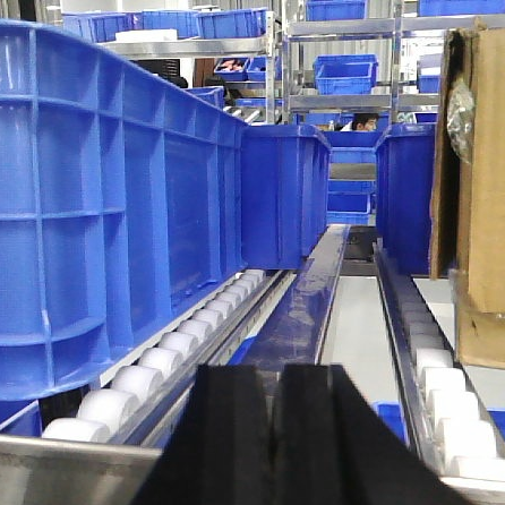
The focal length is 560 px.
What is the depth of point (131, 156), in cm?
33.2
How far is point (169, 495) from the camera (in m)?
0.07
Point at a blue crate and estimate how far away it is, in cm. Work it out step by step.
Position in the image: (53, 193)
Opposite edges: (75, 37), (75, 386)
Size in pixels = 386 − 37 = 349 px
True size ≈ 16.3 cm
Distance = focal length × true size / size in pixels = 560 × 16.3 / 349 = 26.2 cm
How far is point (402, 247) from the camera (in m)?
0.64
